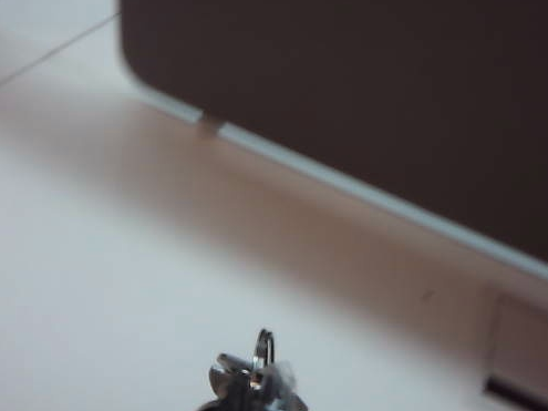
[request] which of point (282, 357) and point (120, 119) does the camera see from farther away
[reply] Point (120, 119).
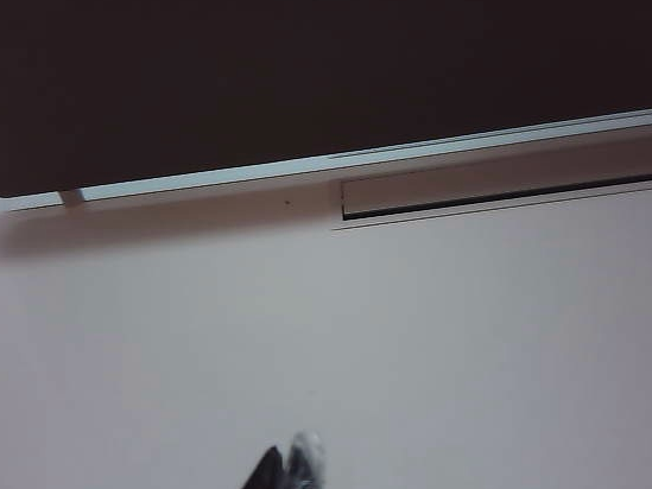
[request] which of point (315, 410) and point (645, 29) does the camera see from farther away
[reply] Point (645, 29).
